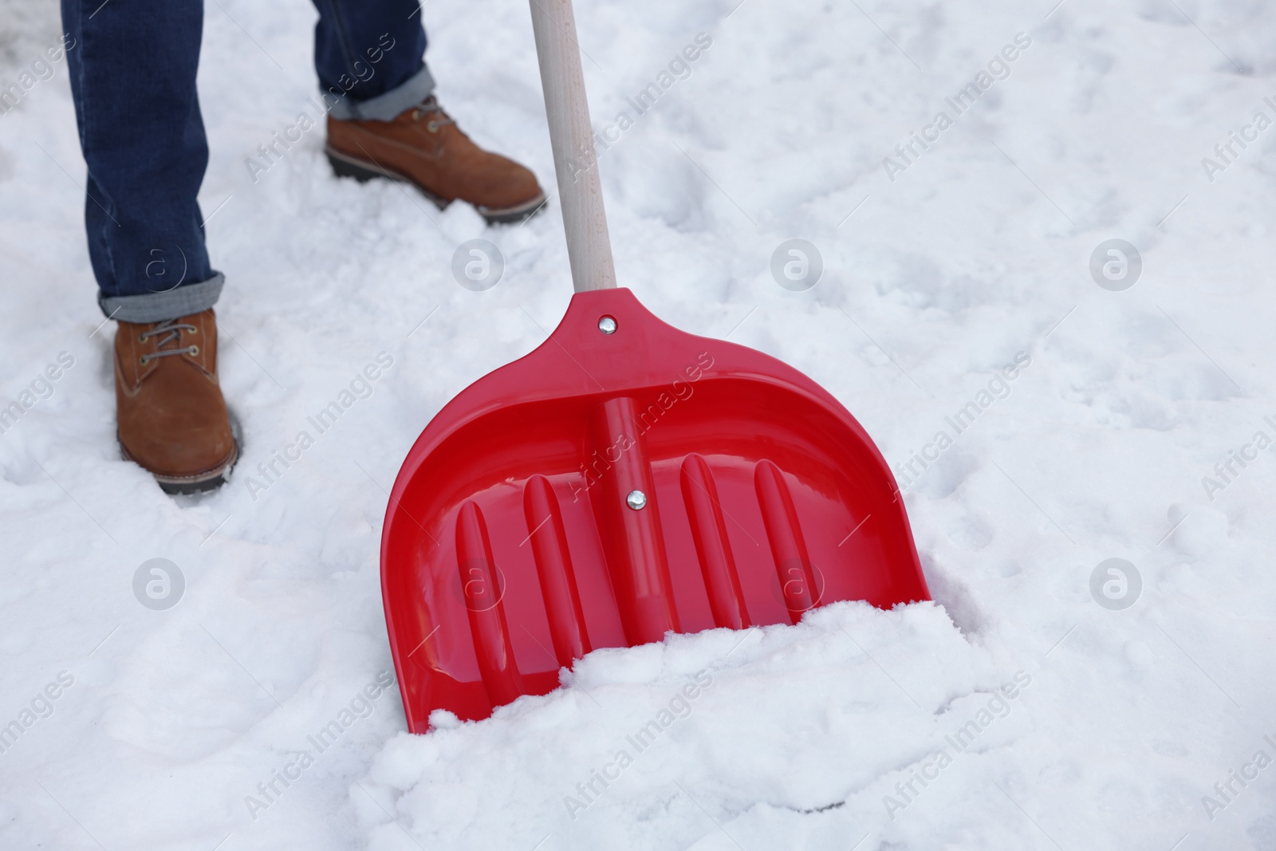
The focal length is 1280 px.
[INFO] the brown leather boot seen at (434, 161) major axis length: 0.30 m
[INFO] the brown leather boot seen at (434, 161) distance from viewpoint: 1.66 m
[INFO] the brown leather boot seen at (434, 161) width: 0.10 m
[INFO] straight-line distance the rolled jeans cuff seen at (163, 301) to the brown leather boot seen at (434, 161): 0.45 m
[INFO] range to the rubber boot sole seen at (378, 171): 1.70 m
